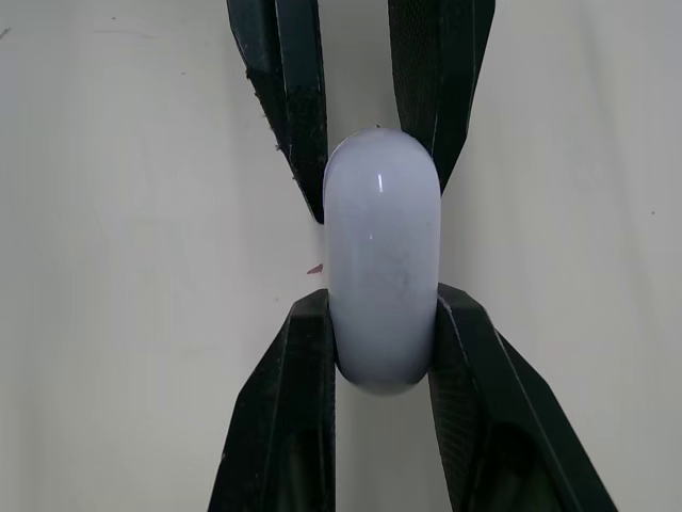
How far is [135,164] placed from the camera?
162 millimetres

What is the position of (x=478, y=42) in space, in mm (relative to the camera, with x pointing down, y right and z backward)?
(-41, 26, -79)

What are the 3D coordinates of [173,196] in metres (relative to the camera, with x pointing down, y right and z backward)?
(-0.024, -0.067, -0.162)

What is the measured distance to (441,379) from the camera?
0.076 m

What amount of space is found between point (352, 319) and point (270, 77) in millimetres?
46

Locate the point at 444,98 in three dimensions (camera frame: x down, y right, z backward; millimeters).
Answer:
(-31, 20, -81)

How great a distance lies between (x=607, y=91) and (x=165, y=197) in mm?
205

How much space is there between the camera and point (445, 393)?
7.3 centimetres

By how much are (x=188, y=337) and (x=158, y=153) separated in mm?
73

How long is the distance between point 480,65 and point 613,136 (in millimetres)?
150

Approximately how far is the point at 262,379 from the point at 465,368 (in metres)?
0.032

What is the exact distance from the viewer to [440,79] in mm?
80

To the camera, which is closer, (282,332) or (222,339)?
(282,332)

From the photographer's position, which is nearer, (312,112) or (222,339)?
(312,112)

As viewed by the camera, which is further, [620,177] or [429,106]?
[620,177]

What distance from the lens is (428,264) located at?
7.3 centimetres

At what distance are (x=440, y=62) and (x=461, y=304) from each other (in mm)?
46

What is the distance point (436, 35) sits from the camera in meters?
0.077

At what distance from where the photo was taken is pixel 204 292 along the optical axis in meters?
0.159

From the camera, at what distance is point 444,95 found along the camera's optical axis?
0.081 meters

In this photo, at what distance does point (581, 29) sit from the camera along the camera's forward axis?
0.628 ft
